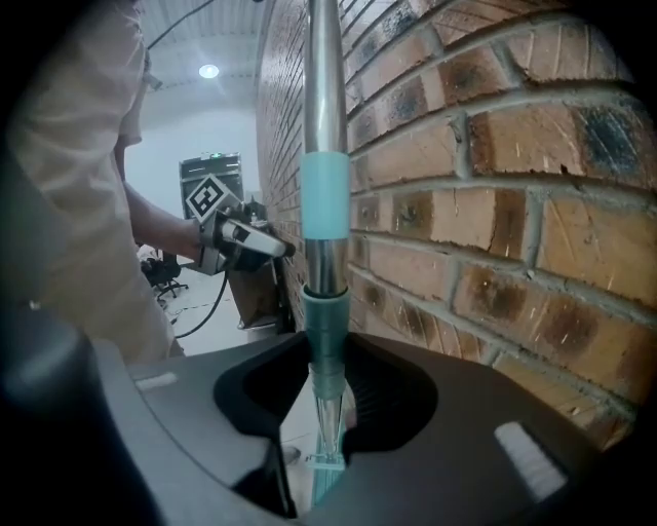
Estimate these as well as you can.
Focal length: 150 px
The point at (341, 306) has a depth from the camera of 84 mm.
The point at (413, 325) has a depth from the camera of 163 mm.
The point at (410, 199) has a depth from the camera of 141 mm.
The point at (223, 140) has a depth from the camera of 3288 mm.
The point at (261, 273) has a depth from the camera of 1281 mm.
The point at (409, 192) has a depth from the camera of 140 mm.
